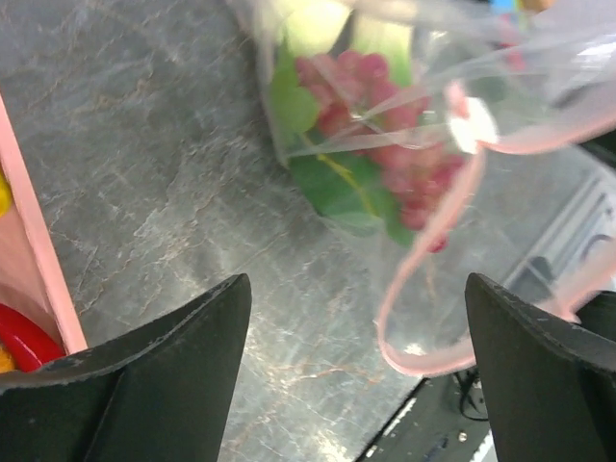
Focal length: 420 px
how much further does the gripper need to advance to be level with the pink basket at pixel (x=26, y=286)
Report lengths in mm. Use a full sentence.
In the gripper's forward direction, the gap from the tips to the pink basket at pixel (x=26, y=286) measures 35 millimeters.
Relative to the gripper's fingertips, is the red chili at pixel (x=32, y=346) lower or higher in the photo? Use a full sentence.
In the photo, the red chili at pixel (x=32, y=346) appears lower than the gripper's fingertips.
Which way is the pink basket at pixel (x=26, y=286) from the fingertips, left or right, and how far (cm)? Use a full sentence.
Seen from the wrist camera, the pink basket at pixel (x=26, y=286) is offset from the fingertips by 17.4 centimeters to the left.
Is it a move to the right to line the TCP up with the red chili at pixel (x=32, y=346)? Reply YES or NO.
NO
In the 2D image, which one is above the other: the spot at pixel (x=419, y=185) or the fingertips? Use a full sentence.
In the 2D image, the spot at pixel (x=419, y=185) is above the fingertips.
